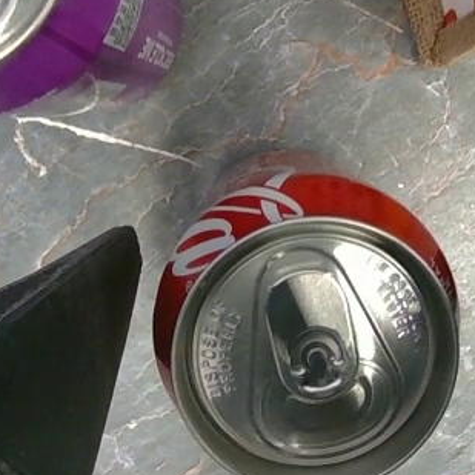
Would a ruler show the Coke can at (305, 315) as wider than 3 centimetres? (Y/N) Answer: Y.
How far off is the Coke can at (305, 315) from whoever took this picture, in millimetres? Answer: Approximately 109 millimetres.
